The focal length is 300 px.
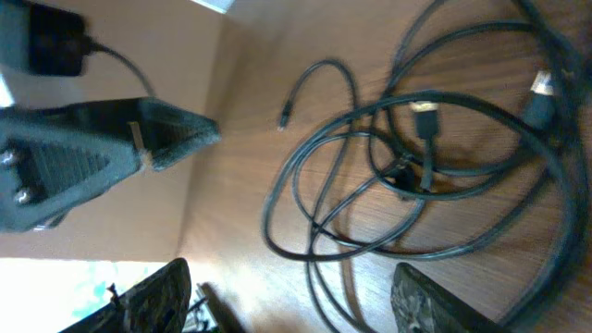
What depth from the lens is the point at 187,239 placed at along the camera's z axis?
0.84 metres

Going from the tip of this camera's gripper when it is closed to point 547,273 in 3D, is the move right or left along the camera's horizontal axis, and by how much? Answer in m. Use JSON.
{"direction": "right", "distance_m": 0.131}

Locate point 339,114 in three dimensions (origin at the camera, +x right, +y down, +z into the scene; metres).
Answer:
(0.052, -0.057, 0.333)

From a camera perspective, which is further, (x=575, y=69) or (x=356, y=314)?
(x=356, y=314)

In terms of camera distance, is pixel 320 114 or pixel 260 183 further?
pixel 260 183

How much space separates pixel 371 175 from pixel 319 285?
0.13 metres

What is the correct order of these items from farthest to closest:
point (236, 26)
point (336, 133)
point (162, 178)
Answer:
point (162, 178), point (236, 26), point (336, 133)

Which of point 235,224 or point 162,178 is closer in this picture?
point 235,224

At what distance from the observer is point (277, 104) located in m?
0.48

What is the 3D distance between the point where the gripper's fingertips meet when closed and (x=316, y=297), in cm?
23.8

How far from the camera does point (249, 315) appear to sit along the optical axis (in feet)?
1.42

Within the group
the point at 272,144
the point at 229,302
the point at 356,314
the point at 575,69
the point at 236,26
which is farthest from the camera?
the point at 236,26

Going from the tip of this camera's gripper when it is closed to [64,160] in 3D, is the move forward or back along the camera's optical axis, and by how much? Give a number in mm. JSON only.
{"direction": "forward", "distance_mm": 64}

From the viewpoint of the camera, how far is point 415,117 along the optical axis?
0.725 ft

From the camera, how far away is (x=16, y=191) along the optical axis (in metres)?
0.16

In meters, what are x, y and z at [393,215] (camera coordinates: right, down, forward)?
(0.082, 0.041, 0.244)

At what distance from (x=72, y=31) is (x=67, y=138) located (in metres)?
0.10

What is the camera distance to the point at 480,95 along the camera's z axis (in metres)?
0.20

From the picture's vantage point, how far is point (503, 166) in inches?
7.00

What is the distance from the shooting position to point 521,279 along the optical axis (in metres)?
0.16

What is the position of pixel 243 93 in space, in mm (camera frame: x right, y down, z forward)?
(-107, -154, 645)

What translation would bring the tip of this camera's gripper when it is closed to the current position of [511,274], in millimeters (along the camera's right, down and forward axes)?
(122, 26, 71)

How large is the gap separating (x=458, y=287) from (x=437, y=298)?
0.15 metres

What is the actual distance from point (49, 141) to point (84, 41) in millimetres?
102

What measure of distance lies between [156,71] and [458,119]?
911 mm

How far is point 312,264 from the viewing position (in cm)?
32.5

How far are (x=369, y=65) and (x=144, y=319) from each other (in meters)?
0.30
